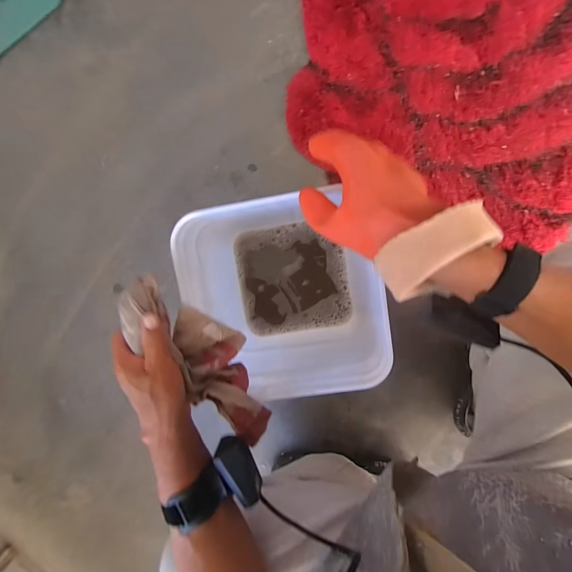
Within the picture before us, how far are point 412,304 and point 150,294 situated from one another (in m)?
0.532

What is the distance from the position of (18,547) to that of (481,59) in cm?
148.6

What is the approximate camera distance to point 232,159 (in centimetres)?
63.2

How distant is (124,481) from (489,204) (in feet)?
3.351

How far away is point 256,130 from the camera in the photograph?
619 millimetres

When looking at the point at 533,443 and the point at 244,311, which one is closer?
the point at 533,443

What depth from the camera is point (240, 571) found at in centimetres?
30.8

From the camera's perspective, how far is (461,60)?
0.549 metres

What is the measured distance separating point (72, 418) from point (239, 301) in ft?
1.790

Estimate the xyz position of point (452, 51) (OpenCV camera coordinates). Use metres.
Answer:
(0.293, -0.412, 0.544)

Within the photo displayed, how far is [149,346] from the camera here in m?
0.316

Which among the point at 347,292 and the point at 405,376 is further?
the point at 405,376

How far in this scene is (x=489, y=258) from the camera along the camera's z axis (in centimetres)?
24.1

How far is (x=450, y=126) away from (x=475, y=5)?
200 millimetres

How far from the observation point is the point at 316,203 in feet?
1.096

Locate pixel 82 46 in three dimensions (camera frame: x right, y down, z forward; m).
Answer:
(-0.414, -0.487, 0.627)

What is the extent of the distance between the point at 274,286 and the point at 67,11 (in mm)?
684

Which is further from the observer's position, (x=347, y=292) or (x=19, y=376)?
(x=19, y=376)

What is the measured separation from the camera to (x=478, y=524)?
0.216m

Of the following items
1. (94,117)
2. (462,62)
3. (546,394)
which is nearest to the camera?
(546,394)

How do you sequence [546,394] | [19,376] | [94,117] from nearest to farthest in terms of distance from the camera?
[546,394] → [94,117] → [19,376]

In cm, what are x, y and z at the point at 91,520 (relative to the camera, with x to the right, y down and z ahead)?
(-47.7, 57.5, 76.2)

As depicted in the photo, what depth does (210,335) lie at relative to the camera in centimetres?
37.2
